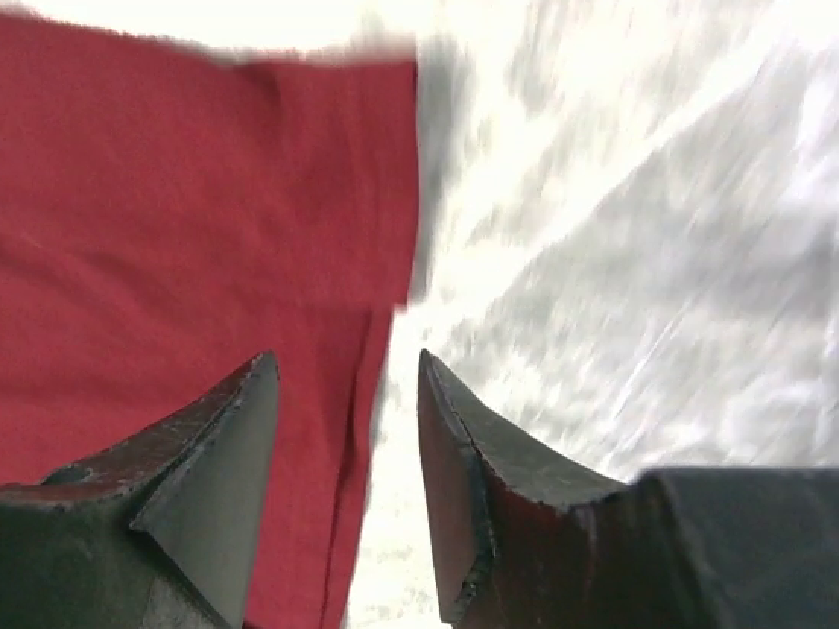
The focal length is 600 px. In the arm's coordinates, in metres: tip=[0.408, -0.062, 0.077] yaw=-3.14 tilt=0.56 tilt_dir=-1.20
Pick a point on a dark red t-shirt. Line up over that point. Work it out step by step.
Dark red t-shirt: at (113, 216)
Going straight down, the gripper lands at: (389, 291)
Error right in the picture ≈ -0.101 m
Error up in the picture ≈ 0.020 m
Picture right, in the arm's axes = (cos(yaw), sin(yaw)) = (cos(-3.14), sin(-3.14)) = (-1.000, -0.002)
Picture up, in the arm's axes = (-sin(yaw), cos(yaw)) = (0.002, -1.000)
Move = error right · picture right + error up · picture up = -0.101 · (-1.000, -0.002) + 0.020 · (0.002, -1.000) = (0.101, -0.020) m
Target = tip + move = (0.408, -0.062) + (0.101, -0.020) = (0.509, -0.082) m
Distance to move = √(0.101² + (-0.020)²) = 0.103 m
Lined up before the move (within 0.02 m)? 0.103 ≥ 0.02, so no
